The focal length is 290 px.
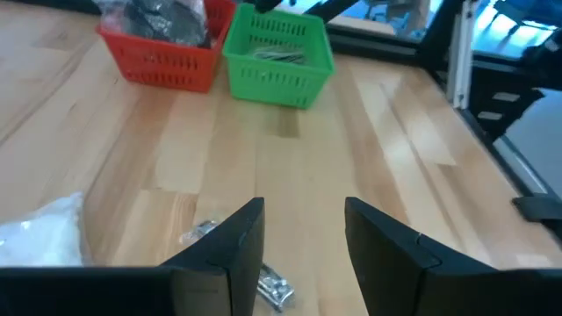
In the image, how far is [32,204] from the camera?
194mm

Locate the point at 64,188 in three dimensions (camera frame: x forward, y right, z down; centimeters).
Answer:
(20.6, -16.0, 2.0)

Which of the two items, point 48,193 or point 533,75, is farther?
point 533,75

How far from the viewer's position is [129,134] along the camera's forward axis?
25.4cm

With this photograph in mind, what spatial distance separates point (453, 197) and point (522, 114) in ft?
1.322

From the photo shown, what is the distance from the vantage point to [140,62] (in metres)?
0.285

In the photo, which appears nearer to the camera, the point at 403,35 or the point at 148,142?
the point at 148,142

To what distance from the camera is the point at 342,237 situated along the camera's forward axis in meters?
0.220

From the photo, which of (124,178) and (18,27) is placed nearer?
(124,178)

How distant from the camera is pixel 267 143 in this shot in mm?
279

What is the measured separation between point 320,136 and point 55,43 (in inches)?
13.08

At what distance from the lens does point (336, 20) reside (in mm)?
516

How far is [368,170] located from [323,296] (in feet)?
0.441

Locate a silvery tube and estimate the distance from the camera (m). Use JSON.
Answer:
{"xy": [274, 288], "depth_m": 0.181}

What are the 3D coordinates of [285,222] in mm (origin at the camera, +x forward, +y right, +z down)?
(220, 2, 48)

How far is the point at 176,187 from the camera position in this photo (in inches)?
8.83

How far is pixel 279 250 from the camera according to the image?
0.665 feet

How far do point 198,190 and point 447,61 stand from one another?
17.34 inches
